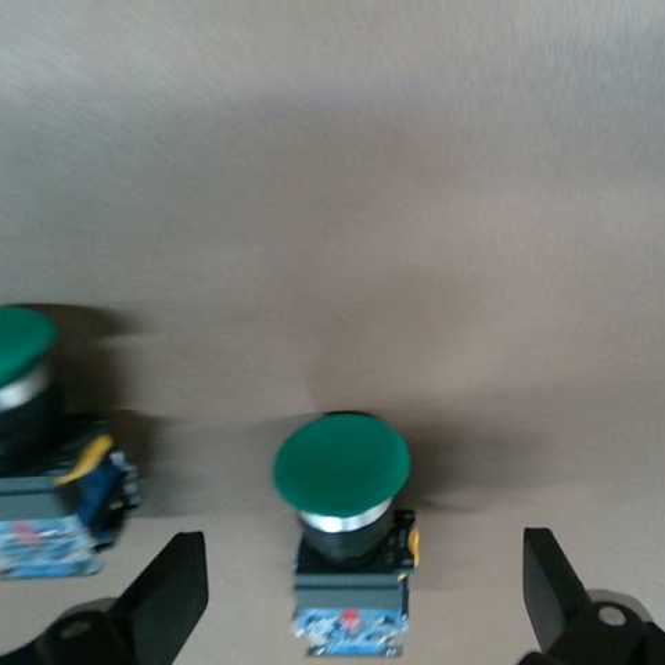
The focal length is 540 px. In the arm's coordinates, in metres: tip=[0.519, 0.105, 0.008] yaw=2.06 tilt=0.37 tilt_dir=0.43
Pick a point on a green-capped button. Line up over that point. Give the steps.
Green-capped button: at (2, 340)
Spot straight below the gripper: (368, 541)
Offset right in the picture ≈ -0.094 m
Offset up in the picture ≈ 0.068 m
Picture right, in the arm's axes = (cos(yaw), sin(yaw)) = (cos(2.06), sin(2.06)) = (-0.470, 0.883)
Picture up, in the arm's axes = (-sin(yaw), cos(yaw)) = (-0.883, -0.470)
Move = offset right × picture right + offset up × picture up = -0.094 × (-0.470, 0.883) + 0.068 × (-0.883, -0.470) = (-0.016, -0.115) m
Goal = tip + move = (0.519, 0.105) + (-0.016, -0.115) = (0.503, -0.010) m
Length of the move = √((-0.016)² + (-0.115)²) = 0.116 m
Lined up before the move (within 0.02 m)? 0.116 ≥ 0.02, so no
